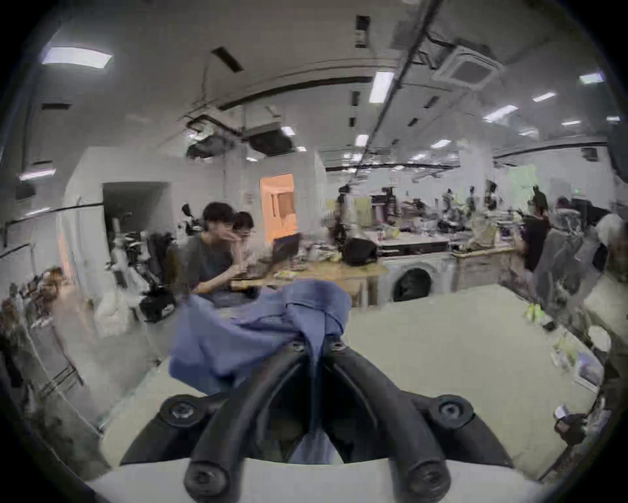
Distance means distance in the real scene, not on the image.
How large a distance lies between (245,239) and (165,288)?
5.733ft

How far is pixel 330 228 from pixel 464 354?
2.212 metres

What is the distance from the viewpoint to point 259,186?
5.894 m

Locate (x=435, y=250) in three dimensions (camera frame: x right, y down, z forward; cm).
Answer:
(89.6, -1.1, 118.9)

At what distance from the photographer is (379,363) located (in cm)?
58.7

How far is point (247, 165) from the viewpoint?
562.6cm

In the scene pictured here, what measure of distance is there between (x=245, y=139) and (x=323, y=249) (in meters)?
4.649

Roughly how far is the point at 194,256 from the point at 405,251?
1467 mm

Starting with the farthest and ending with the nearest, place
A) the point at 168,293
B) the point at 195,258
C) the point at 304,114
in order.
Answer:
the point at 304,114
the point at 168,293
the point at 195,258

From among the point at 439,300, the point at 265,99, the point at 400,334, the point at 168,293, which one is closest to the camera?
the point at 400,334

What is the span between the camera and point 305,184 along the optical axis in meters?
5.844

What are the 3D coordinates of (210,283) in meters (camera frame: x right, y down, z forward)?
(-0.703, 0.210, 1.131)

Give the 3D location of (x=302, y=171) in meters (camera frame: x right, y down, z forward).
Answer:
(-0.381, -2.646, 5.747)

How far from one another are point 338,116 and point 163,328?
8584mm

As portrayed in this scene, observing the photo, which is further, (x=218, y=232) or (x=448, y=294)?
(x=218, y=232)

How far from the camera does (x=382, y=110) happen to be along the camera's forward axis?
3797 millimetres

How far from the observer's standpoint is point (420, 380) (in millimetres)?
463

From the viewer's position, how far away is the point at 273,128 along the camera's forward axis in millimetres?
4135

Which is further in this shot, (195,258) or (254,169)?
(254,169)

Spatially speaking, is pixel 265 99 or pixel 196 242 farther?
pixel 265 99

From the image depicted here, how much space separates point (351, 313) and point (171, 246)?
4294 mm

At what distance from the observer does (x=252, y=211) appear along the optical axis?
19.627ft

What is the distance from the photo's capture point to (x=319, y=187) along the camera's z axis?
20.299 ft
